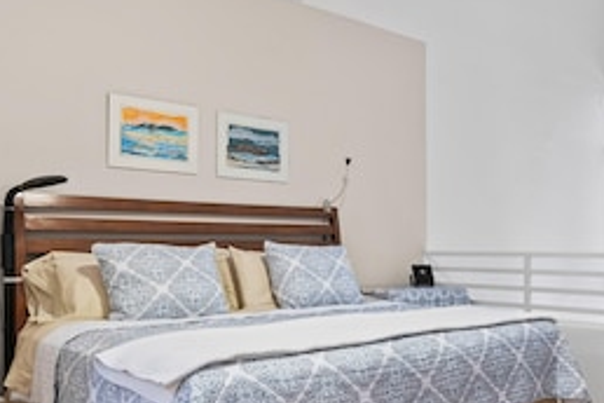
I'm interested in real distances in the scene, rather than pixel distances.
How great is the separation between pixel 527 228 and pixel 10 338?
4.07 m

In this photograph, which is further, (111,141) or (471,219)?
(471,219)

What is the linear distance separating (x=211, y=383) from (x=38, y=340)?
54.4 inches

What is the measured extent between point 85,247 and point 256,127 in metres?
1.28

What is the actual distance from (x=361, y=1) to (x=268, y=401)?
359cm

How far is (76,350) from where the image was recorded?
296cm

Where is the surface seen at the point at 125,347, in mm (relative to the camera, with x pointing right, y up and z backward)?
(-590, -522, -2620)

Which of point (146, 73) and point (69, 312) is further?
point (146, 73)

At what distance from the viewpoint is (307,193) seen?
4849 mm

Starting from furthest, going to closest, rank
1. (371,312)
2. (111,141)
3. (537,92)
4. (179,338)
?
(537,92) → (111,141) → (371,312) → (179,338)

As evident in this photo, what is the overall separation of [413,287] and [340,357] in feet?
8.00

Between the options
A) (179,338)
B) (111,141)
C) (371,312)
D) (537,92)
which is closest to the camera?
(179,338)

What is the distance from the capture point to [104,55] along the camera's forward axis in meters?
4.18

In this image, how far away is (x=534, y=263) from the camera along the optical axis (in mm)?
6169

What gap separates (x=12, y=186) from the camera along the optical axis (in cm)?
391

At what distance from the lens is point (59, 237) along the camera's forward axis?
3929 millimetres

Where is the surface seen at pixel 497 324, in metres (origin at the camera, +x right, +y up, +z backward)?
(0.90, -0.56, -3.05)

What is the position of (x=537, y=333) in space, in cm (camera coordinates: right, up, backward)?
(112, -63, -313)

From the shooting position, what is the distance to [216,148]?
177 inches

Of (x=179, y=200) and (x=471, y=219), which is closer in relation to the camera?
(x=179, y=200)

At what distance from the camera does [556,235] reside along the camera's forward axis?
6182 mm

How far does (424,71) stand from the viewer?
5450 millimetres

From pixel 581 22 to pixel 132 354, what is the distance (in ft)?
18.6
